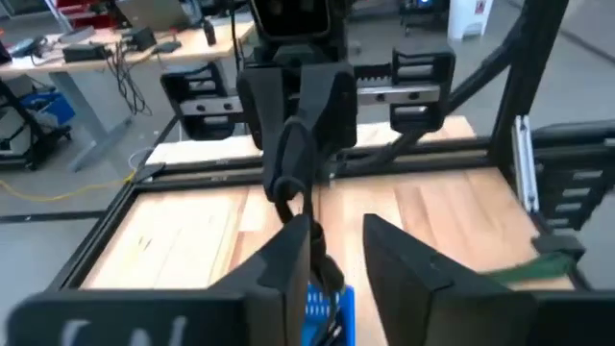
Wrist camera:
Which of the wooden worktop at (192, 226) and the point at (501, 233) is the camera farther from? The wooden worktop at (192, 226).
Which of the point at (168, 214) and the point at (171, 128) is the camera farther from? The point at (171, 128).
Which of the point at (123, 53) and the point at (22, 186) is the camera farther from? The point at (22, 186).
the depth at the point at (105, 271)? About 51.8 centimetres.
Estimate the distance that separates the point at (22, 186) and the point at (501, 233). About 309.2 centimetres.
How far from the camera would you say the point at (185, 284) is? About 47.7 centimetres.
